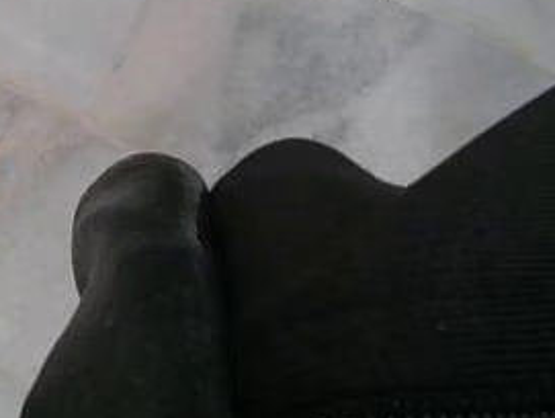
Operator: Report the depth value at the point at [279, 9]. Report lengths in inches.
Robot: 29.3 in.
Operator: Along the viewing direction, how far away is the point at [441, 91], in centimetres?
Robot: 74.5 cm.
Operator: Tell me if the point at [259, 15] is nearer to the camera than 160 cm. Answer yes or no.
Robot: Yes.
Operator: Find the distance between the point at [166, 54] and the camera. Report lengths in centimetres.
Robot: 72.1 cm.
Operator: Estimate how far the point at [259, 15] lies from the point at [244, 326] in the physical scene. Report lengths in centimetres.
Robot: 69.7 cm.
